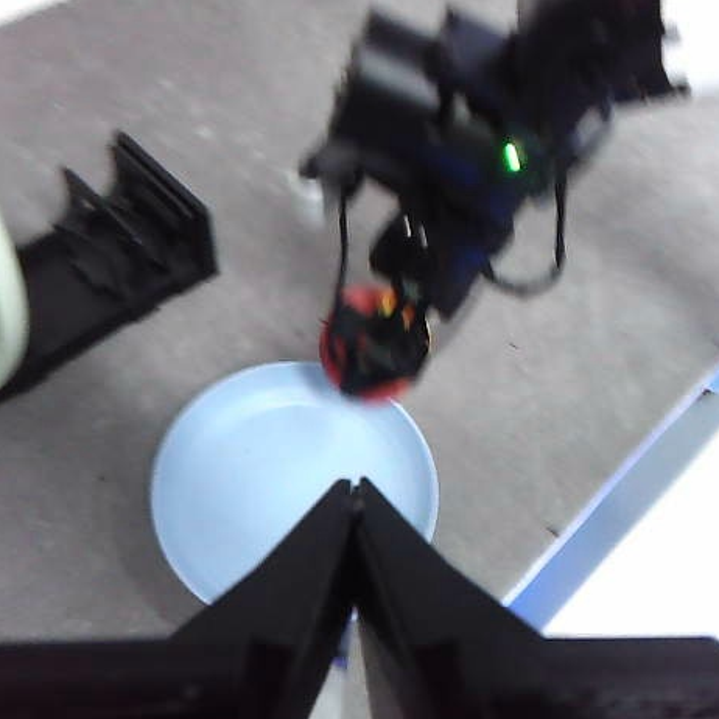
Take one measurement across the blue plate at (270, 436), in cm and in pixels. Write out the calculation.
True size ~ 19.7 cm
Edge pixels: (152, 507), (418, 431)
Apparent size = sqrt((418 - 152)**2 + (507 - 431)**2) = 277 px
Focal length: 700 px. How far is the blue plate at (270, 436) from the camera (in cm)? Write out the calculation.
Distance = focal length * true size / apparent size = 700 * 19.7 / 277 = 49.8 cm
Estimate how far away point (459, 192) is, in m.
0.38
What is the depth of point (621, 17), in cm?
30.4
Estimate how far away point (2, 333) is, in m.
0.45
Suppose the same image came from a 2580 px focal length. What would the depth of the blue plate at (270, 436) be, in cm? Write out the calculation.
Distance = focal length * true size / apparent size = 2580 * 19.7 / 277 = 183.5 cm
